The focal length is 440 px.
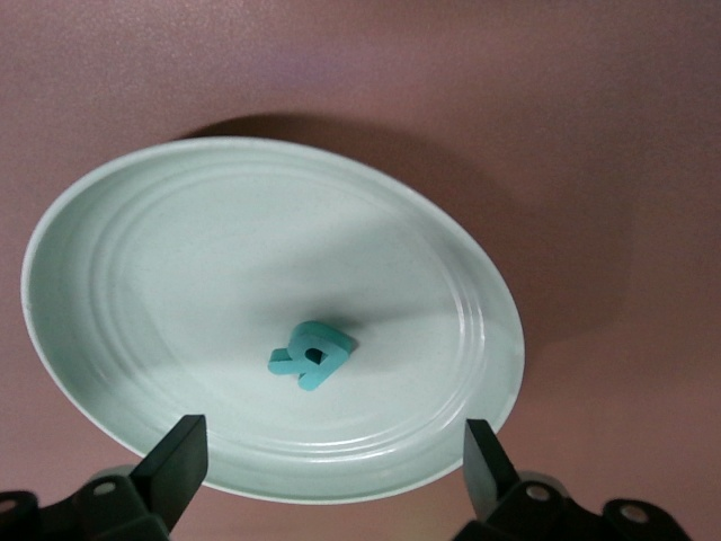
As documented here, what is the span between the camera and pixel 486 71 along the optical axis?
0.135 metres

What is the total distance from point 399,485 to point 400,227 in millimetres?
139

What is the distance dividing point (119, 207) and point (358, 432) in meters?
0.155

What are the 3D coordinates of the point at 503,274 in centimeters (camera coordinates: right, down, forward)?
(5.7, 0.0, 17.8)

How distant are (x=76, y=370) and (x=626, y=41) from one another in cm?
24.5

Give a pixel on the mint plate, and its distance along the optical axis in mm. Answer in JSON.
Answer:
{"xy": [135, 260], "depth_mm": 177}

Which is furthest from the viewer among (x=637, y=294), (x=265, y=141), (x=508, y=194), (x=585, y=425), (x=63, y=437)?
(x=63, y=437)

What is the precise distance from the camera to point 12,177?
16.4cm

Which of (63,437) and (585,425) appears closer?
(585,425)

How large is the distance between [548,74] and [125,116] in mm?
140

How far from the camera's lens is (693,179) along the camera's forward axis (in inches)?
5.96

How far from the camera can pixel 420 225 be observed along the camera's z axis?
0.156 m

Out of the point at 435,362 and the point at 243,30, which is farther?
the point at 435,362

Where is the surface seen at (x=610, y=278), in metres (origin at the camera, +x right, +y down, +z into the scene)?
(0.100, 0.001, 0.176)

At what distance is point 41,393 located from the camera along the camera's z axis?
238 millimetres

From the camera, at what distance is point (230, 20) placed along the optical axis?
130mm

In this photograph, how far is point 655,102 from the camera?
0.137 metres

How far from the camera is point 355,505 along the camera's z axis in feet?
0.950
